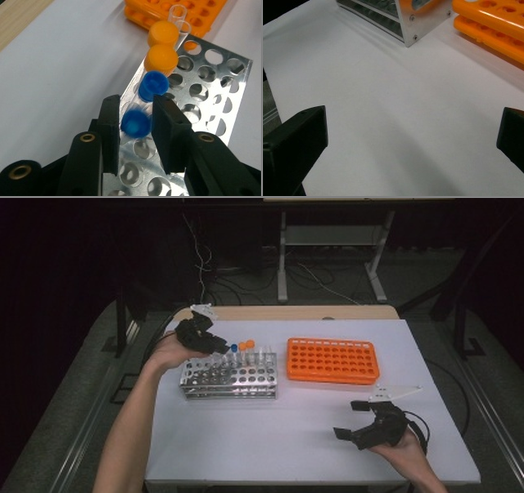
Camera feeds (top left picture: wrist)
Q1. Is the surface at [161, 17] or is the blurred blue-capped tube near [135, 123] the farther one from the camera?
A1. The surface at [161, 17]

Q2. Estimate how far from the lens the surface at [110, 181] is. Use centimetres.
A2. About 13.5 cm

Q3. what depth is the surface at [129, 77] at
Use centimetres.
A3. About 25.4 cm

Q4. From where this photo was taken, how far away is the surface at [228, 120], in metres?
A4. About 0.162 m

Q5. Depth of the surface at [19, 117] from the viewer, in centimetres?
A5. About 21.9 cm

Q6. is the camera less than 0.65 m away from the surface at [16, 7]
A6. Yes

